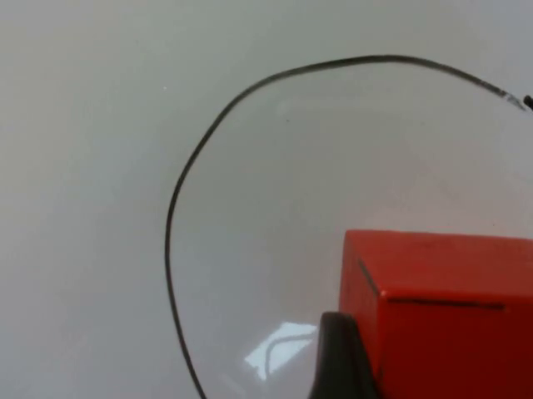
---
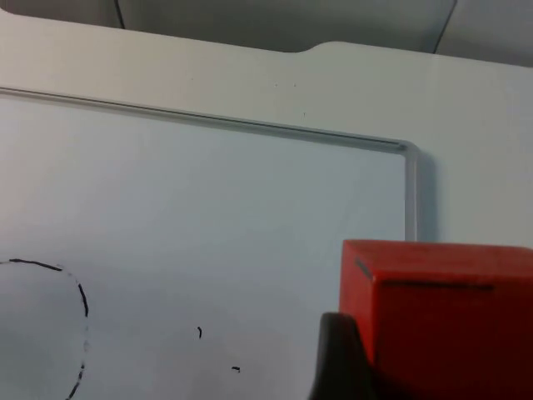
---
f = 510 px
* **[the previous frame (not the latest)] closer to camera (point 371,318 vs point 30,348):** point 371,318
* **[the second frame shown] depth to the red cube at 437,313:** 4 in
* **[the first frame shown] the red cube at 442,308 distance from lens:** 3 in
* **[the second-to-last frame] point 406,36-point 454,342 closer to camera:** point 454,342
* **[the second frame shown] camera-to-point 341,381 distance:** 3 in
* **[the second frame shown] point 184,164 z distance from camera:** 19 in
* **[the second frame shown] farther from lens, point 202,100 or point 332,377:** point 202,100
